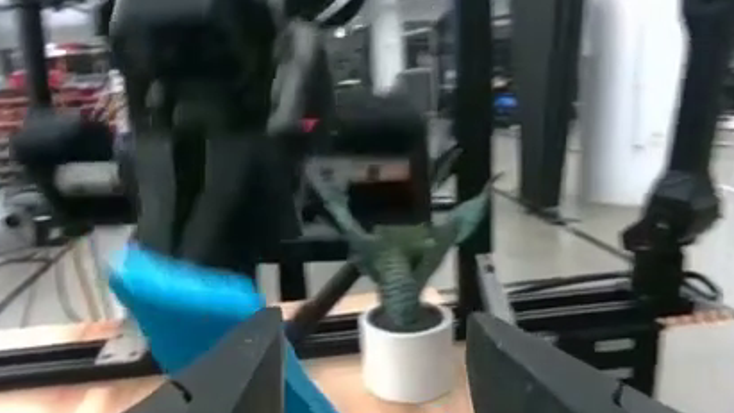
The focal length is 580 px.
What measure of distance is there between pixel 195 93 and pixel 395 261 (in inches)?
12.94

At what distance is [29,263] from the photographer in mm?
3393

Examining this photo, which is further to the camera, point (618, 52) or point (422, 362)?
point (618, 52)

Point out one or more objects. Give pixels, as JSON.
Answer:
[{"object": "held sponge", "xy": [199, 310]}]

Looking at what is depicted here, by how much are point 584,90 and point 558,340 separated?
338.1 cm

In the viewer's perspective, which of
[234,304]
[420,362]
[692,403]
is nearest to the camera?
[234,304]

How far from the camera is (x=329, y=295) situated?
647 mm

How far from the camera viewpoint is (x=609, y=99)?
11.925 feet

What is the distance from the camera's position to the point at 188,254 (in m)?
0.234

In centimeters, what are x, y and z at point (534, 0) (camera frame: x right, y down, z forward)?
(99.8, -122.8, 358.5)

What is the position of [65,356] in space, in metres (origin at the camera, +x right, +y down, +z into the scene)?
(-0.360, 0.179, 0.656)

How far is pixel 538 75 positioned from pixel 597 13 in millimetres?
504

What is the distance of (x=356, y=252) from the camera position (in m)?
0.556

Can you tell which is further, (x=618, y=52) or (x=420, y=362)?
(x=618, y=52)

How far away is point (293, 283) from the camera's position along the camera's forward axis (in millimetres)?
954

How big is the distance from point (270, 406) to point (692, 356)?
2.380 meters

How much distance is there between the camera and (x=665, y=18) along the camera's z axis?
3.468 m

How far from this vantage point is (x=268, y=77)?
0.783 ft
